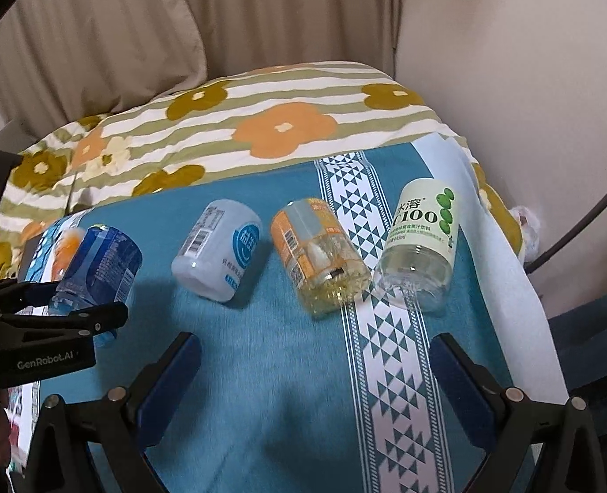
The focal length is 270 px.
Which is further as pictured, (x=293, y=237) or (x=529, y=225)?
(x=529, y=225)

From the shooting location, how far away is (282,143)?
0.694 meters

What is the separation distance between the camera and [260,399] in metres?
0.193

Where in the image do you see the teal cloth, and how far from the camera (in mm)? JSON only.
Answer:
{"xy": [267, 355], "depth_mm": 216}

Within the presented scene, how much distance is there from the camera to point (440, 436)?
158 mm

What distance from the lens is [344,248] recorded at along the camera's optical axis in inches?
8.04

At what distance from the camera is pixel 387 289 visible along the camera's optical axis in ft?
0.744

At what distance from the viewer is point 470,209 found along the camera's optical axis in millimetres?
234

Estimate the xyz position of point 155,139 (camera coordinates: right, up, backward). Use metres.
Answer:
(-0.537, 0.390, -0.820)

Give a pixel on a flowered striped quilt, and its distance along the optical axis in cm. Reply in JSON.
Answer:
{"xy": [267, 112], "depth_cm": 79.5}

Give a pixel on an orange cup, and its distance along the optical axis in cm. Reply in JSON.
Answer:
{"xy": [316, 258], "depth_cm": 20.0}

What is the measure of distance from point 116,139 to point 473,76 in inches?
55.62

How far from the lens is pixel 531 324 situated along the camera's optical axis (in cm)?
14.8

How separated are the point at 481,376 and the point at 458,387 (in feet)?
0.034

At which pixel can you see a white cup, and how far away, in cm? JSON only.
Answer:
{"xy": [220, 248], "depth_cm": 21.3}

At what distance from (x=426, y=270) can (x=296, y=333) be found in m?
0.120

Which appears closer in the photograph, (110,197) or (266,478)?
(266,478)

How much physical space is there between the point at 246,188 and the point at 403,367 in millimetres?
266

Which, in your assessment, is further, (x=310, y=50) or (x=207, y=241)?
(x=310, y=50)

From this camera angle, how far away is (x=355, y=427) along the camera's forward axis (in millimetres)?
175

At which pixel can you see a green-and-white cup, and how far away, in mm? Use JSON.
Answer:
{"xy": [423, 240], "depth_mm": 194}

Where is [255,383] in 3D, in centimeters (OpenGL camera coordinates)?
(-4.1, -11.2, -20.2)
